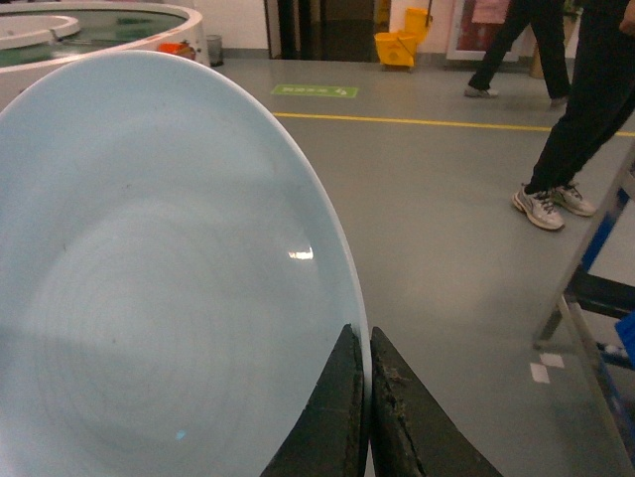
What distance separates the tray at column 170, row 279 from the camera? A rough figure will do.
It's about 0.13 m away.
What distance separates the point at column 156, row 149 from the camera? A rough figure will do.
It's about 0.13 m away.
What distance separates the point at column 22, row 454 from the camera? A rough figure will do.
It's about 0.13 m away.
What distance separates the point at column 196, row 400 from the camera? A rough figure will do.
It's about 0.12 m away.
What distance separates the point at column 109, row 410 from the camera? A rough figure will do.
It's about 0.13 m away.
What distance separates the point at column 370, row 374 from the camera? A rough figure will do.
It's about 0.08 m away.
